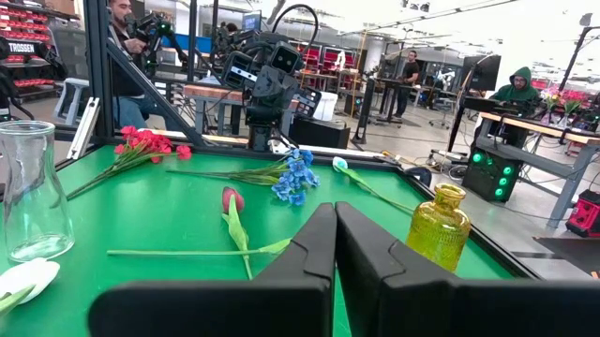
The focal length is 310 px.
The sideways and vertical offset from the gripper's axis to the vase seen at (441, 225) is 148mm right and 126mm down.
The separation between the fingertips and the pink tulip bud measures 370mm.
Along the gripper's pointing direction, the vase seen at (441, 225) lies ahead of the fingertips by 201mm.
